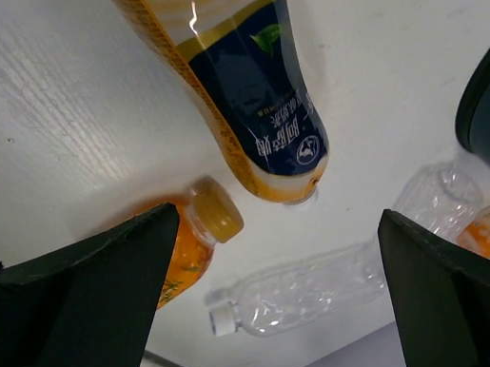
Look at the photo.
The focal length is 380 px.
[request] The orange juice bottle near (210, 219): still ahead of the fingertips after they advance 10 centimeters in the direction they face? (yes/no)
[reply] no
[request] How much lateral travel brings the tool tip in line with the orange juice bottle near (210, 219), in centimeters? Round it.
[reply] left: 5 centimeters
